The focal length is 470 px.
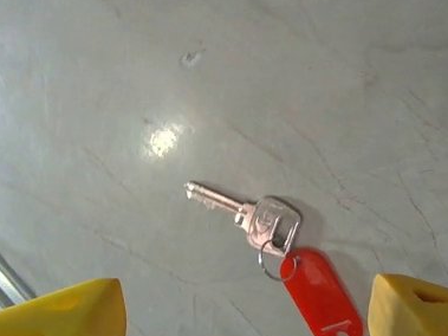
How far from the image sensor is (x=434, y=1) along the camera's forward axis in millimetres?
155

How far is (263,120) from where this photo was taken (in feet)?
0.621

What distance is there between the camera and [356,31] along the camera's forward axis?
16.7 centimetres

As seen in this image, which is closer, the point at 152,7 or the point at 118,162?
the point at 152,7

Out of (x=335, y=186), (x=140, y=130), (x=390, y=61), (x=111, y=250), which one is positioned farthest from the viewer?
(x=111, y=250)

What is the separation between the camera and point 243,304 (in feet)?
0.716

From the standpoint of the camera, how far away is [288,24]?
0.572 ft

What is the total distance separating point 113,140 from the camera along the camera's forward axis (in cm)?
21.8

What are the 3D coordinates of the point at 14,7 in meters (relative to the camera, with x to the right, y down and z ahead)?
(-0.099, -0.076, 0.217)

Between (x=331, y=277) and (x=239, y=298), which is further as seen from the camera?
(x=239, y=298)

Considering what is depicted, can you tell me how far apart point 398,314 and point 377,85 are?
11.1 cm

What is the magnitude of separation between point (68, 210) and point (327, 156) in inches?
5.31

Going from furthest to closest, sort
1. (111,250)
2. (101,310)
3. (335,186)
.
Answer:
(111,250) → (335,186) → (101,310)

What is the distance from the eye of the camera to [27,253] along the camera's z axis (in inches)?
10.17

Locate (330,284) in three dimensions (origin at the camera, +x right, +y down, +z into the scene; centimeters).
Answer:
(4.5, 4.9, 19.8)

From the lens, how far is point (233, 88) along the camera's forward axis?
190mm

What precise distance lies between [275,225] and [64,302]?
0.127 meters

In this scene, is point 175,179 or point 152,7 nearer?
point 152,7

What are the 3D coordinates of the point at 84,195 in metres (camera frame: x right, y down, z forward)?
(-0.069, 0.013, 0.233)

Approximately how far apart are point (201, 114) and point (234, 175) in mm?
30

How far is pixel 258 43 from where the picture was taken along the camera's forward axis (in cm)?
18.1

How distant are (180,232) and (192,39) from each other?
8.8 centimetres

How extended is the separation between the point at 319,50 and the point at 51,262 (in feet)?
0.587
